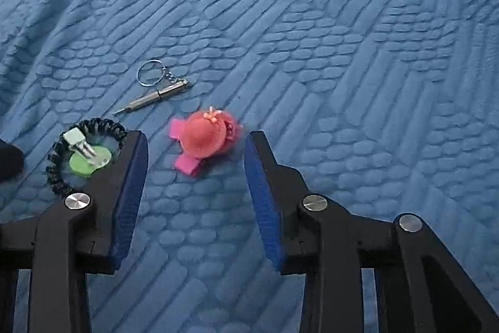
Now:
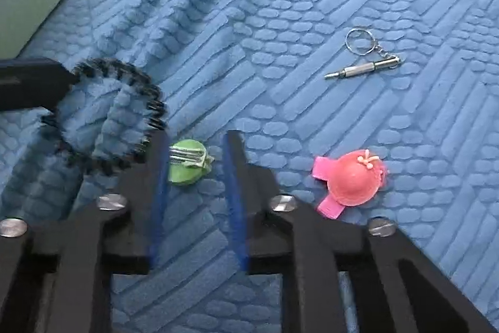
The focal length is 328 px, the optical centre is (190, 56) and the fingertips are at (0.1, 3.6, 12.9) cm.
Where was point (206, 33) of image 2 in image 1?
[22, 92]
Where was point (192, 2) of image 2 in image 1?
[12, 67]
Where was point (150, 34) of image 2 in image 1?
out of view
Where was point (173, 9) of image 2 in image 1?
out of view
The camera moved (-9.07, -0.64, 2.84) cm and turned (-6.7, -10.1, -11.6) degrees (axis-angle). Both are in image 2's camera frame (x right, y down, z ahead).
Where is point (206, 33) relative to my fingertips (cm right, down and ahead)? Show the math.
Same point in image 1: (22, 92)
Lens distortion: too large to triangulate
Estimated depth ≈ 20.0 cm
Right of the camera = (x - centre x) × depth / focal length = (206 - 190) × 20.0 / 328 = 1.0 cm
Down from the camera = (y - centre y) × depth / focal length = (33 - 56) × 20.0 / 328 = -1.4 cm
Offset = (right, down, depth) - fingertips = (1.0, -1.4, 20.0) - (0.1, 3.6, 12.9) = (0.9, -5.0, 7.1) cm
Would the fingertips close on that exact spot? no
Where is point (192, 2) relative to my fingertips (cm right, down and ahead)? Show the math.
Same point in image 1: (12, 67)
Lens distortion: too large to triangulate
Estimated depth ≈ 21.0 cm
Right of the camera = (x - centre x) × depth / focal length = (192 - 190) × 21.0 / 328 = 0.1 cm
Down from the camera = (y - centre y) × depth / focal length = (2 - 56) × 21.0 / 328 = -3.5 cm
Offset = (right, down, depth) - fingertips = (0.1, -3.5, 21.0) - (0.1, 3.6, 12.9) = (0.0, -7.1, 8.1) cm
Would the fingertips close on that exact spot? no
